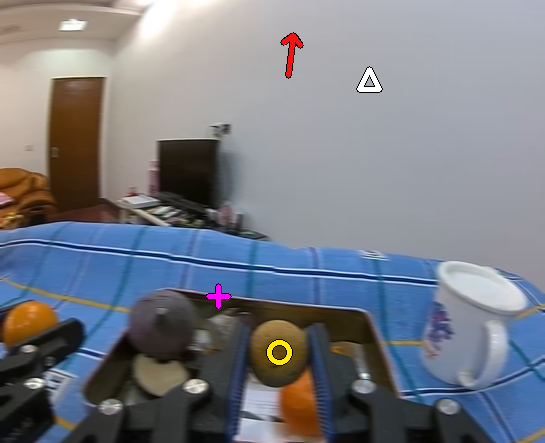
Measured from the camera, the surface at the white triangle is 115.4 cm away.
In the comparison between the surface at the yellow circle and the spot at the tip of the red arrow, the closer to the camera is the surface at the yellow circle.
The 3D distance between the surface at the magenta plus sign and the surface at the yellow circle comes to 16.1 cm.
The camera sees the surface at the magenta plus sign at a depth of 25.1 cm.
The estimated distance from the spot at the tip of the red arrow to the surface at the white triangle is 57.3 cm.
